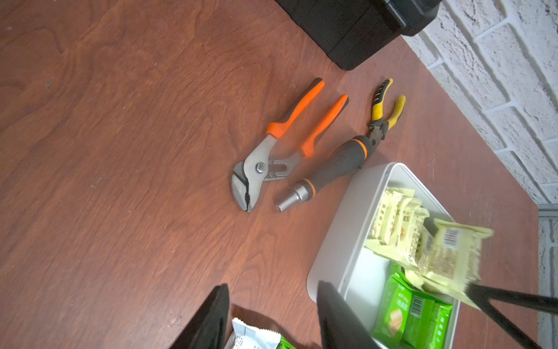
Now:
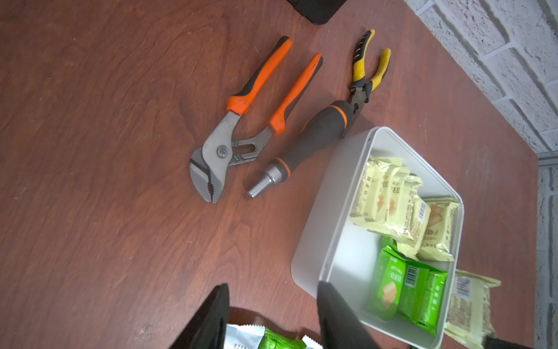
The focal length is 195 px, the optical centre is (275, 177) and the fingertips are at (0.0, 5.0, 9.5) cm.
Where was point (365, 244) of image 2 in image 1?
[375, 269]
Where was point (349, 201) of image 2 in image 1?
[367, 225]
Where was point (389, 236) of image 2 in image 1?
[398, 263]
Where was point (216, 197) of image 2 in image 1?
[251, 206]
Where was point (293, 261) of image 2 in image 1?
[309, 275]
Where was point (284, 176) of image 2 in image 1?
[310, 195]
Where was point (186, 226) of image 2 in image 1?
[222, 230]
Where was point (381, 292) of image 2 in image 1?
[388, 318]
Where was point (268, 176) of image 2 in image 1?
[296, 194]
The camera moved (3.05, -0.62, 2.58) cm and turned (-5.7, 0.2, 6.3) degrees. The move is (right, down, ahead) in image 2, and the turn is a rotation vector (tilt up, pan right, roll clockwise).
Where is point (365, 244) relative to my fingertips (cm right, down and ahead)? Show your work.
In image 1: (375, 269)
Lens distortion: small
Without the rotation = (375, 269) rotated by (5.7, -0.2, -6.3) degrees = (378, 235)
Shift in x = 378 − 365 = 13 px
Pixels from centre = 378 − 275 = 103 px
Depth = (focal length × move right − pixels from centre × move ahead) ÷ shift = (195 × 3.05 − 103 × 2.58) ÷ 13 = (594.75 − 265.74) ÷ 13 = 329.01 ÷ 13 = 25.3 cm
Right of the camera ≈ 11.7 cm
Down from the camera ≈ 8.1 cm
From the fingertips = (right, down, depth) − fingertips = (11.7, 8.1, 25.3) − (0.0, 5.0, 9.5) = (11.7, 3.1, 15.8) cm
If I closed now, would that point be between the fingertips? no
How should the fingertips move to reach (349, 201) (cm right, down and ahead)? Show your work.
In image 1: (367, 225)
Lens distortion: small
Without the rotation = (367, 225) rotated by (5.7, -0.2, -6.3) degrees = (368, 195)
Shift in x = 368 − 349 = 19 px
Pixels from centre = 368 − 275 = 93 px
Depth = (focal length × move right − pixels from centre × move ahead) ÷ shift = (195 × 3.05 − 93 × 2.58) ÷ 19 = (594.75 − 239.94) ÷ 19 = 354.81 ÷ 19 = 18.7 cm
Right of the camera = (x − centre x) × depth ÷ focal length = (349 − 275) × 18.7 ÷ 195 = 7.1 cm
Down from the camera = (y − centre y) × depth ÷ focal length = (201 − 177) × 18.7 ÷ 195 = 2.3 cm
From the fingertips = (right, down, depth) − fingertips = (7.1, 2.3, 18.7) − (0.0, 5.0, 9.5) = (7.1, -2.7, 9.2) cm
If I closed now, would that point be between the fingertips? no
